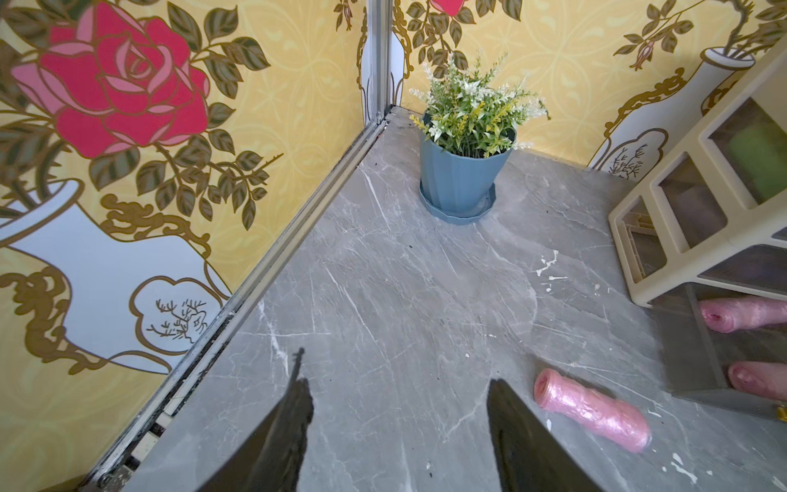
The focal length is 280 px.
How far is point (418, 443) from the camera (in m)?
0.291
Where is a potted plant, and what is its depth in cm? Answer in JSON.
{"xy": [474, 115], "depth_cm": 32.5}
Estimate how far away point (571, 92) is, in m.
0.495
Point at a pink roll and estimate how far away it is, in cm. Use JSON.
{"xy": [610, 417], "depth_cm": 28.2}
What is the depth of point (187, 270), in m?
0.327
